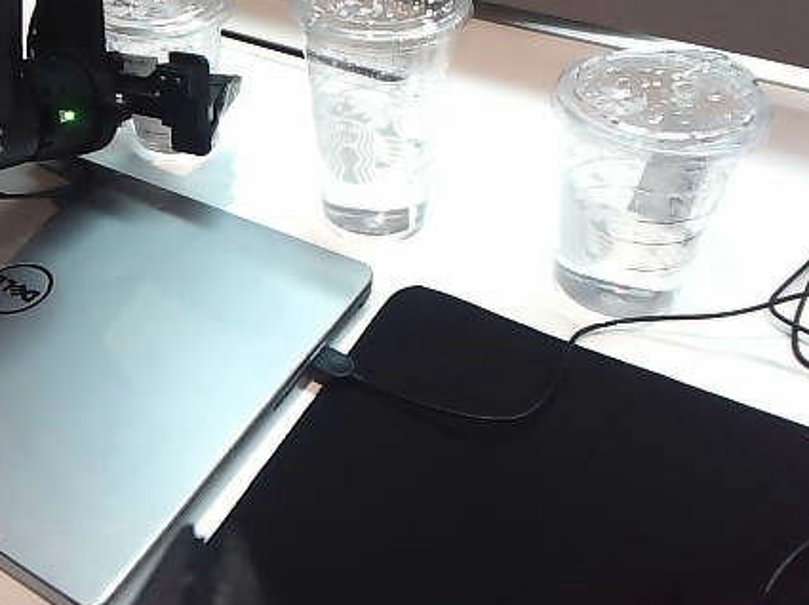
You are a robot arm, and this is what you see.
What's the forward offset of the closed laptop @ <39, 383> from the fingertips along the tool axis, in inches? About 9.8 in.
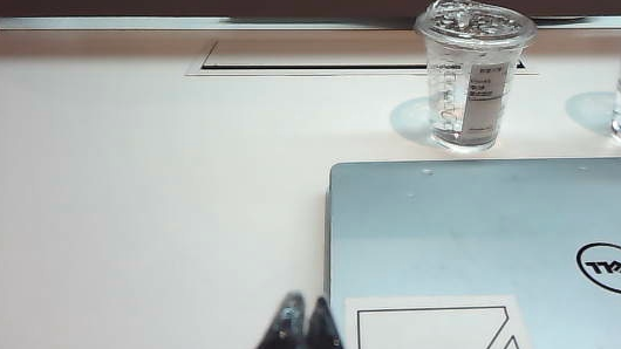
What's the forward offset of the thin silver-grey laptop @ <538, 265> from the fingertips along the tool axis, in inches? About 6.3 in.
